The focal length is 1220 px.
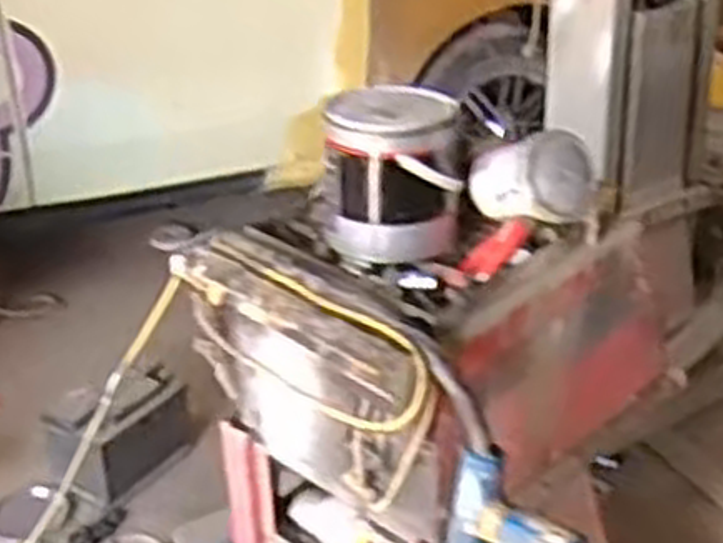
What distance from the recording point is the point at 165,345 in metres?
2.338

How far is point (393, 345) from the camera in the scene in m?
1.237

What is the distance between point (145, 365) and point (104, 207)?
2.347 feet

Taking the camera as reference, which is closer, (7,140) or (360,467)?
(360,467)

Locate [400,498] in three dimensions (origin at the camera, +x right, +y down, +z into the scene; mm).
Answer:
(44, 249, 1364)

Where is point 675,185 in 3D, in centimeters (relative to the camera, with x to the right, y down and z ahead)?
(62.4, -17.0, 239.6)

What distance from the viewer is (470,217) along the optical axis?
1458 mm

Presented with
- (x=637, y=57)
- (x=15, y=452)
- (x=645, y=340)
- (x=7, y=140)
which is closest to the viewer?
(x=645, y=340)

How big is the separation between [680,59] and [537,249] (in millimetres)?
1043

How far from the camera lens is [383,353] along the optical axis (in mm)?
1230

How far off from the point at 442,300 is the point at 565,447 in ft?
1.017

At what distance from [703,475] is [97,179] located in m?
1.498

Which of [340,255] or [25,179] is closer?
[340,255]

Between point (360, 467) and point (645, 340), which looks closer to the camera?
point (360, 467)

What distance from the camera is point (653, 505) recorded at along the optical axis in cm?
234.2

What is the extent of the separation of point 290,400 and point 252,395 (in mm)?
56

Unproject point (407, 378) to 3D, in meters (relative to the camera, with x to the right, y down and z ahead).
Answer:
(0.047, 0.108, 1.240)

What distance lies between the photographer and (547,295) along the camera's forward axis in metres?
1.386

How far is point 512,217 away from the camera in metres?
1.370

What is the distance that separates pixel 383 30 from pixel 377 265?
62.00 inches

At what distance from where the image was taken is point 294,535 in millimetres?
1716

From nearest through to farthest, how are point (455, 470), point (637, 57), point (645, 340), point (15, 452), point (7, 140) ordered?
point (455, 470)
point (645, 340)
point (637, 57)
point (15, 452)
point (7, 140)

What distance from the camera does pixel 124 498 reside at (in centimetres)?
237.2
